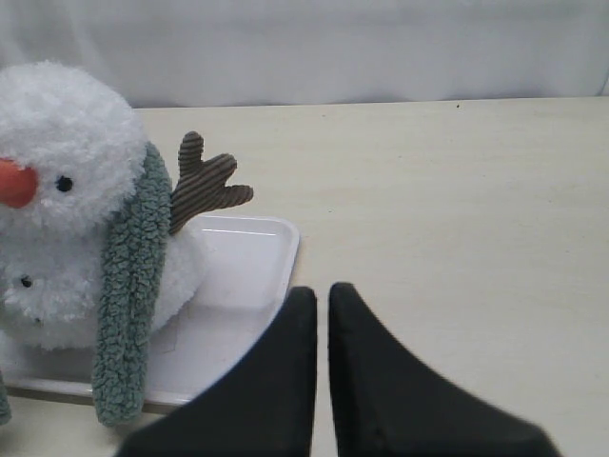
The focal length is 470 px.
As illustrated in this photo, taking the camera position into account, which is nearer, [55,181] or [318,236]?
[55,181]

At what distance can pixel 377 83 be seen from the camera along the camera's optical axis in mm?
688

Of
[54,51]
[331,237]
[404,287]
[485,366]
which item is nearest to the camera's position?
[485,366]

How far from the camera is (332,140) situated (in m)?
0.602

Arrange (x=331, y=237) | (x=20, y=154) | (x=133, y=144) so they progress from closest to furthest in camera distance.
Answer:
(x=20, y=154), (x=133, y=144), (x=331, y=237)

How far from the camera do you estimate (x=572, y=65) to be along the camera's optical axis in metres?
0.651

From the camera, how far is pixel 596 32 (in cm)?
62.4

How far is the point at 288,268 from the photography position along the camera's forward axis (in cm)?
39.8

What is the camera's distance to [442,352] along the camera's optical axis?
0.327 metres

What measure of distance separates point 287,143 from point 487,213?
26.1 cm

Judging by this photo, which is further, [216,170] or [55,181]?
[216,170]

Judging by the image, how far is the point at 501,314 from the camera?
0.353 metres

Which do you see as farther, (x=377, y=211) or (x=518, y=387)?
(x=377, y=211)

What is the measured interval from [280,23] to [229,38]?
7.5 centimetres

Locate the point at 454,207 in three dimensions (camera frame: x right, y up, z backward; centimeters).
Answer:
(15.0, 0.3, -46.8)

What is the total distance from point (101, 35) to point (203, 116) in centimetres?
17.8

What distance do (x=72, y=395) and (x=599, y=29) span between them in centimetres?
71.9

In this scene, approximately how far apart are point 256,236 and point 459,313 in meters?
0.191

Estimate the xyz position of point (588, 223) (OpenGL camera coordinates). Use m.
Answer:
(0.263, -0.013, -0.438)

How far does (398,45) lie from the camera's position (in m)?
0.653

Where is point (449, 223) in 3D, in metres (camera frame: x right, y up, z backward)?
(0.139, -0.013, -0.447)

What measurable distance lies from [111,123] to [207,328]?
167 millimetres

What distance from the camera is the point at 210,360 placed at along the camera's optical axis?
0.328m
